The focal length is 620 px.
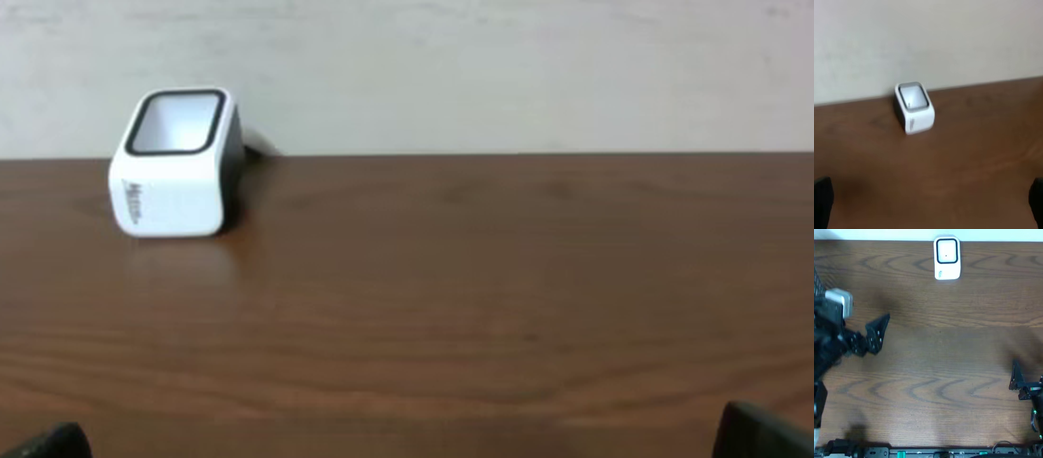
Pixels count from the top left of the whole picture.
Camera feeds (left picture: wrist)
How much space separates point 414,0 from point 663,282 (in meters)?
0.318

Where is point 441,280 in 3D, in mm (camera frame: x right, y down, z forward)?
(23, 35, 425)

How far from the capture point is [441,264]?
0.441 meters

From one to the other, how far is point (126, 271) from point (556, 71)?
406 millimetres

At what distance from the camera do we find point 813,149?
59.2 cm

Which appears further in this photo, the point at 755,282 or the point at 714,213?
the point at 714,213

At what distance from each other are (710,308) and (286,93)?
41.4cm

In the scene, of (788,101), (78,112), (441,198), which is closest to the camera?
(441,198)

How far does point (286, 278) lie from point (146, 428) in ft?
0.477

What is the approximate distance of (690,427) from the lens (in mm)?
306

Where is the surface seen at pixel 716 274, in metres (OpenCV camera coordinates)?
(0.209, 0.031, 0.420)

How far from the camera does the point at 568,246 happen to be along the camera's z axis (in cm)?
45.9

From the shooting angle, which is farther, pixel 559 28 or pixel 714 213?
pixel 559 28

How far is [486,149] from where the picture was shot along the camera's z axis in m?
0.613

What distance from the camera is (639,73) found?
56.8cm

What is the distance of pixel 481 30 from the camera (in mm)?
559

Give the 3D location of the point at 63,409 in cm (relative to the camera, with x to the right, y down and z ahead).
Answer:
(-18.8, 9.9, 32.8)

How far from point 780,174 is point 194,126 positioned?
50.8cm

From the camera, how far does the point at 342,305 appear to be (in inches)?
15.90

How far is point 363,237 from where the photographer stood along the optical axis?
0.480 meters

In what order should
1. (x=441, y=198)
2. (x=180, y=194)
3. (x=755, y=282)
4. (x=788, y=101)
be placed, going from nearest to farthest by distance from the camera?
1. (x=755, y=282)
2. (x=180, y=194)
3. (x=441, y=198)
4. (x=788, y=101)

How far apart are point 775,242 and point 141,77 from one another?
571 millimetres
